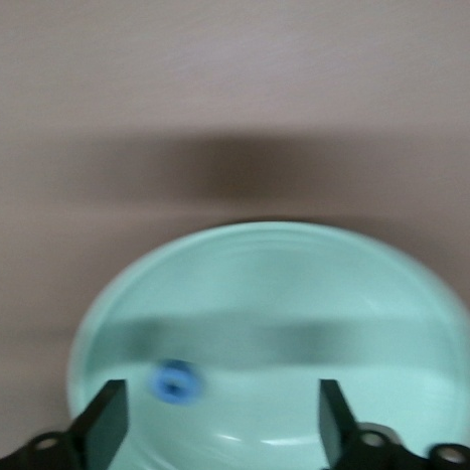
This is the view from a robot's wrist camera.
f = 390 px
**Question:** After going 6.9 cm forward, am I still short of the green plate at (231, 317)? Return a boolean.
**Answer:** false

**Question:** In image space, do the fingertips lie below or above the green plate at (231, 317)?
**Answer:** below

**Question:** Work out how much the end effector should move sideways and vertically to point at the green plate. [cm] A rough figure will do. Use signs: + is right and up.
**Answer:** 0, 2

